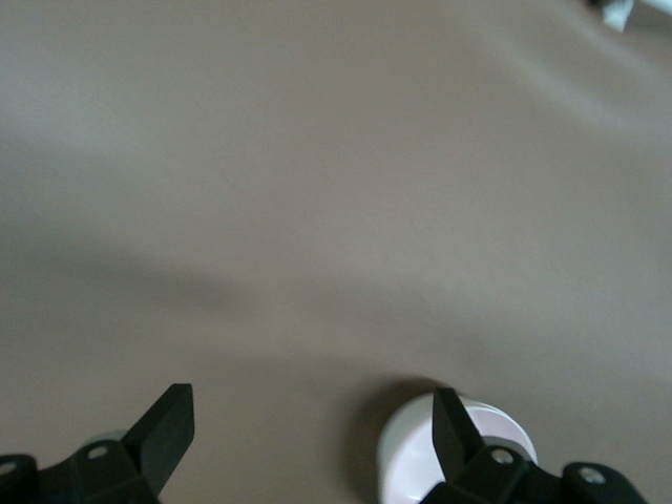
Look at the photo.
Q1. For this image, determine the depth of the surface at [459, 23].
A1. about 0.313m

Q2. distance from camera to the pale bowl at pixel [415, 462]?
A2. about 0.291m

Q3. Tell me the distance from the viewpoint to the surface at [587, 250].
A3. about 0.346m

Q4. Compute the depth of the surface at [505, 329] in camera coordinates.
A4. about 0.337m

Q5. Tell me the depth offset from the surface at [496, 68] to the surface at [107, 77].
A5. about -0.051m

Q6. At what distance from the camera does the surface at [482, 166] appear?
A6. about 0.325m

